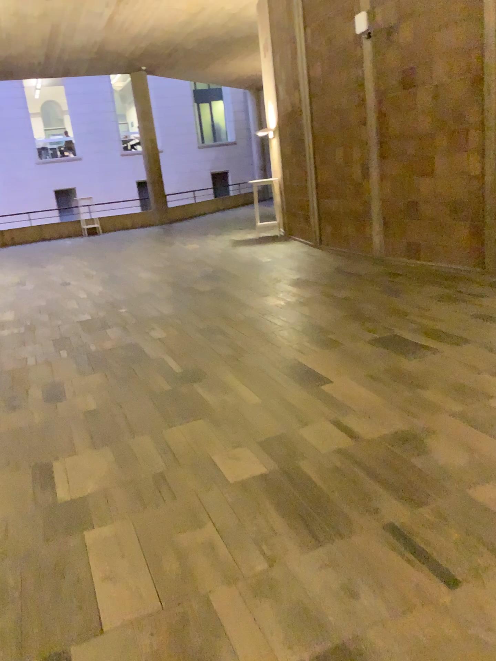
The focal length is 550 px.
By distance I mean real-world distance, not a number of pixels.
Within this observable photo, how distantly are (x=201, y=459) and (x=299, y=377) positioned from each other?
1.16 m

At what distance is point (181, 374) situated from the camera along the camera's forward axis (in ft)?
13.4

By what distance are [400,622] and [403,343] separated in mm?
2750

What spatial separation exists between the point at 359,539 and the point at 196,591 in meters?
0.64

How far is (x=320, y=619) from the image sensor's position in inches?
69.6

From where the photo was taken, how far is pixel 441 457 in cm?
261

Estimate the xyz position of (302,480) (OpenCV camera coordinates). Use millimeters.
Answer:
(258, 731, 2557)

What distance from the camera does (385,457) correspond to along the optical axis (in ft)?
8.73

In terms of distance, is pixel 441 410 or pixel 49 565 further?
pixel 441 410

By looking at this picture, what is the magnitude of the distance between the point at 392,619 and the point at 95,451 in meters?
1.89

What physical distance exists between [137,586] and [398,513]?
3.46 ft

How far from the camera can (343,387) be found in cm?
354

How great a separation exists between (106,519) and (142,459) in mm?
496

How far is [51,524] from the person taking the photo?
97.3 inches

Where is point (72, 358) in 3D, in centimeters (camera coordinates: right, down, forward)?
(-152, 31, 478)

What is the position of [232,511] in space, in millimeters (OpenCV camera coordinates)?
(-62, 815, 2381)

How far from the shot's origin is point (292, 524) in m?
2.25

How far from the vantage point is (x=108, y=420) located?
3465 millimetres

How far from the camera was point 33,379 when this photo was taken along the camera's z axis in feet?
14.3
